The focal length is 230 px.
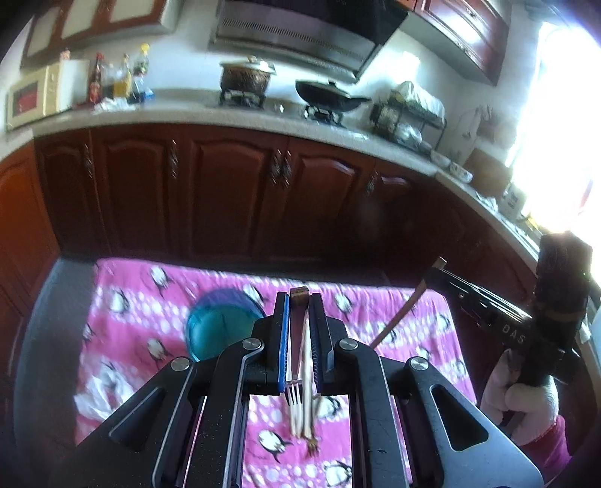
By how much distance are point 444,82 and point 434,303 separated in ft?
5.462

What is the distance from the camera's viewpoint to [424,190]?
108.6cm

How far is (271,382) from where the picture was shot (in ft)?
0.211

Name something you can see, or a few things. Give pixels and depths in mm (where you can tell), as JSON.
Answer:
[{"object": "teal holder", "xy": [218, 330], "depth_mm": 314}, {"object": "fork", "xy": [294, 390]}]

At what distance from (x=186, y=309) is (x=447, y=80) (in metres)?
2.057

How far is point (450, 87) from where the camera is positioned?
3.830 feet

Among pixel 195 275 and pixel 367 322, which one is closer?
pixel 195 275

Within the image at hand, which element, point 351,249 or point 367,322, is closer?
point 367,322

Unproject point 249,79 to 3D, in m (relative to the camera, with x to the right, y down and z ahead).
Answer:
(-0.189, -0.666, 0.740)

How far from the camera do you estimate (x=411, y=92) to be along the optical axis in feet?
3.378

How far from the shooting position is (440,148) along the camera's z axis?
1.363m

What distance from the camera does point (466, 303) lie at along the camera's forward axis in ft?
0.455

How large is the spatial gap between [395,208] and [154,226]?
3.884 feet

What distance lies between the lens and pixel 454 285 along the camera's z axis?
0.152m

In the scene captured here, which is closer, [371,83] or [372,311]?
[372,311]

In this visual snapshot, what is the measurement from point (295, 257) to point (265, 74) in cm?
90.0

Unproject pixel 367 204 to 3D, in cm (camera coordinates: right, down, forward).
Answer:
(34.4, -20.1, 108.0)

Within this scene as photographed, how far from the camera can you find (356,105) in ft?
2.974
